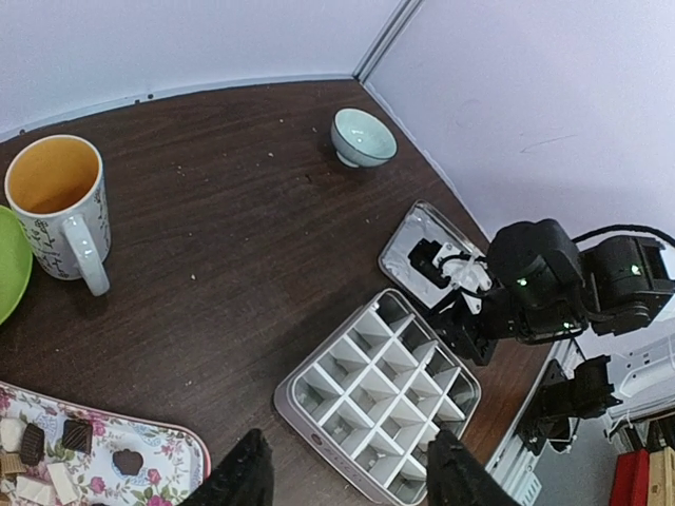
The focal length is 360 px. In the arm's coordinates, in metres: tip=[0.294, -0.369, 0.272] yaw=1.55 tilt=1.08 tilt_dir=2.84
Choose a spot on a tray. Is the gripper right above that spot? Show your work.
Tray: at (176, 463)
Going straight down, the gripper lands at: (222, 455)
Gap right in the image ≈ -0.043 m
Gap up in the image ≈ -0.014 m
Image right, in the arm's axes = (cos(yaw), sin(yaw)) = (cos(1.55), sin(1.55)) = (0.021, 1.000)
Image up, in the arm's axes = (-sin(yaw), cos(yaw)) = (-1.000, 0.021)
Move = gap right * image right + gap up * image up = -0.043 * (0.021, 1.000) + (-0.014) * (-1.000, 0.021) = (0.013, -0.043) m
New position = tip + move = (0.294, -0.369) + (0.013, -0.043) = (0.307, -0.412) m
Distance to move = sqrt(0.013^2 + (-0.043)^2) = 0.045 m
Lined up (within 0.02 m)? 0.045 >= 0.02, so no
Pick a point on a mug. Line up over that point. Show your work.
Mug: at (55, 189)
Going straight down, the gripper lands at: (222, 455)
Gap right in the image ≈ -0.219 m
Gap up in the image ≈ 0.188 m
Image right, in the arm's axes = (cos(yaw), sin(yaw)) = (cos(1.55), sin(1.55)) = (0.021, 1.000)
Image up, in the arm's axes = (-sin(yaw), cos(yaw)) = (-1.000, 0.021)
Move = gap right * image right + gap up * image up = -0.219 * (0.021, 1.000) + 0.188 * (-1.000, 0.021) = (-0.193, -0.215) m
New position = tip + move = (0.294, -0.369) + (-0.193, -0.215) = (0.101, -0.584) m
Distance to move = sqrt((-0.193)^2 + (-0.215)^2) = 0.289 m
Lined up to begin with (within 0.02 m)? 0.289 >= 0.02, so no
